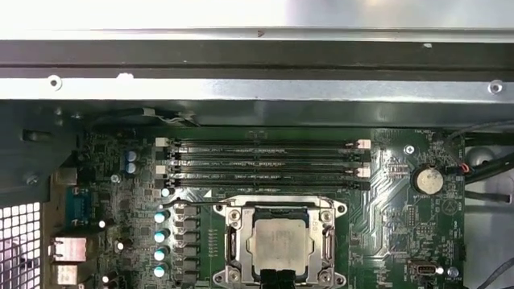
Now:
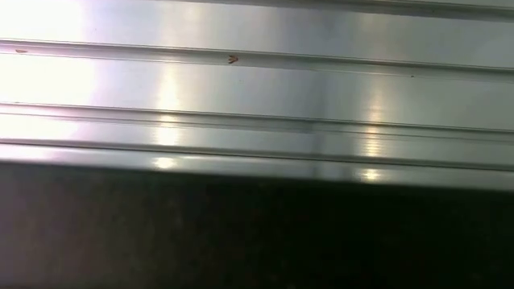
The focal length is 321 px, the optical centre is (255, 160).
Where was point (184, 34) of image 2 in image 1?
[225, 16]
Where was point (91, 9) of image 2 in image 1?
[156, 2]
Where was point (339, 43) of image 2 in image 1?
[339, 16]
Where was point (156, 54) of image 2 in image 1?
[205, 32]
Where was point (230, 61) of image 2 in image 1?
[259, 35]
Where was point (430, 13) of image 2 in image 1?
out of view
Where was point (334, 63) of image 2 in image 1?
[336, 31]
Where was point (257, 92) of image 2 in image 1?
hidden
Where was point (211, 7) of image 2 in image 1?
out of view
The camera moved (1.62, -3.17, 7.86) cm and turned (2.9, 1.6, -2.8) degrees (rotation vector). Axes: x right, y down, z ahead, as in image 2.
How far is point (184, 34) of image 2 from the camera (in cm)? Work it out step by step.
Match in image 1: (225, 16)
Lens distortion: small
Without the rotation = (225, 16) rotated by (-2.9, -1.6, 2.8) degrees = (223, 33)
Parallax in x = 223 - 184 = 39 px
Pixels from centre = 223 - 255 = -32 px
Depth = (focal length · move right - pixels from centre · move ahead) / parallax = (321 · 1.62 - (-32) · 7.86) / 39 = (520.02 - (-251.52)) / 39 = 771.54 / 39 = 19.8 cm
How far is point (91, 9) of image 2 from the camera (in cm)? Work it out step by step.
Match in image 1: (156, 2)
Lens distortion: small
Without the rotation = (156, 2) rotated by (-2.9, -1.6, 2.8) degrees = (156, 16)
Parallax in x = 156 - 91 = 65 px
Pixels from centre = 156 - 255 = -99 px
Depth = (focal length · move right - pixels from centre · move ahead) / parallax = (321 · 1.62 - (-99) · 7.86) / 65 = (520.02 - (-778.14)) / 65 = 1298.16 / 65 = 20.0 cm
